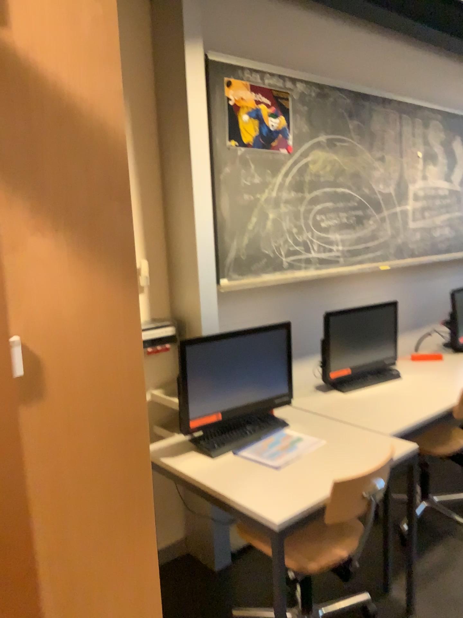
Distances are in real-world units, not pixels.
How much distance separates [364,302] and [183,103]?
1.88m

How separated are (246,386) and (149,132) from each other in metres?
1.19

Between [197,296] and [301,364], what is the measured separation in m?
1.06

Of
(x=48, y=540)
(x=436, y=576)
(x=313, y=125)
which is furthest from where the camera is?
(x=313, y=125)

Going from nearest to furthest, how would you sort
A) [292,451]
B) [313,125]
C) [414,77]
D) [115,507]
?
[115,507] → [292,451] → [313,125] → [414,77]

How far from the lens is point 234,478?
1.84 m

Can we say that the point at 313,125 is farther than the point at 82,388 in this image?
Yes

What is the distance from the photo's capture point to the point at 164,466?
1.99 meters

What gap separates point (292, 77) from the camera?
264 cm

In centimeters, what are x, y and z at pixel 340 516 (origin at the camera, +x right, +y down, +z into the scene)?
(38, 74, 179)

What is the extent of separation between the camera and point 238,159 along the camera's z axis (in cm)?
244

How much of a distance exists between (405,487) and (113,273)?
2050 mm

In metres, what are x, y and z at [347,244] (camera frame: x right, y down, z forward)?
(0.68, -0.34, 3.02)

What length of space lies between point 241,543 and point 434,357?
5.37 feet

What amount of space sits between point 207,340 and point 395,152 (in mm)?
1934

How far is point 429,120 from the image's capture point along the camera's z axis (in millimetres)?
3514

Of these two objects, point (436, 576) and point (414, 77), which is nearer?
point (436, 576)

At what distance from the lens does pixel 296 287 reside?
10.2 feet

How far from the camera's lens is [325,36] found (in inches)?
124

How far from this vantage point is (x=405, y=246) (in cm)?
341

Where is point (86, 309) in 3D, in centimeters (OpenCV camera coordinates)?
(-32, 1, 114)

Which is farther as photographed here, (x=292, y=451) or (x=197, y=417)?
(x=197, y=417)

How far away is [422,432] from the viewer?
2.73 m
